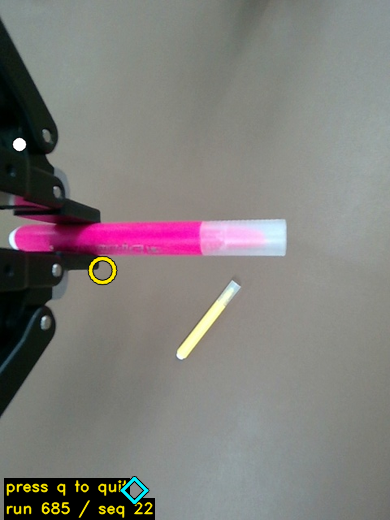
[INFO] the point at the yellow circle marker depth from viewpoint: 0.485 meters.
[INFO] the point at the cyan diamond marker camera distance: 0.444 meters.
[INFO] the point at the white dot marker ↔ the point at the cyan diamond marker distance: 0.499 meters.
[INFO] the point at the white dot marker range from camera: 0.105 meters.
